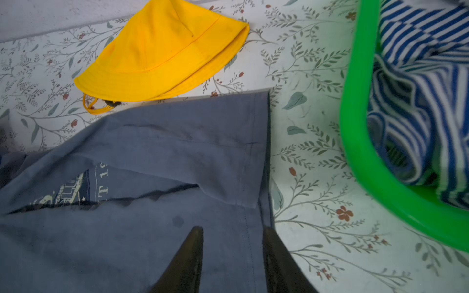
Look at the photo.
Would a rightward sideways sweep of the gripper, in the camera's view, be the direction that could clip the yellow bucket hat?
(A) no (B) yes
(A) no
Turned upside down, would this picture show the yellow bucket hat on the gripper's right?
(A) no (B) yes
(B) yes
